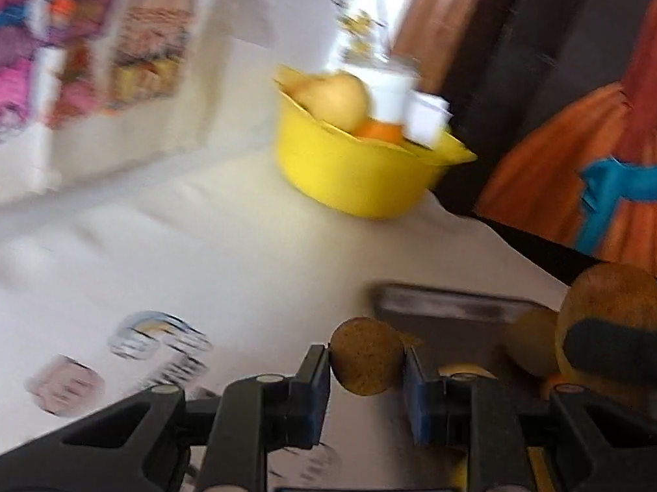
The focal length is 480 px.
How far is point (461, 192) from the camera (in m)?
0.850
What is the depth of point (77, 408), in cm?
20.3
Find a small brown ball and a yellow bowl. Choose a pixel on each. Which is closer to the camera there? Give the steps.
Small brown ball: pixel (367, 352), depth ~ 14.1 cm
Yellow bowl: pixel (374, 180), depth ~ 43.7 cm
Compare the depths: 14.1 < 43.7
Closer: small brown ball
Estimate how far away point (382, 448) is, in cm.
26.3
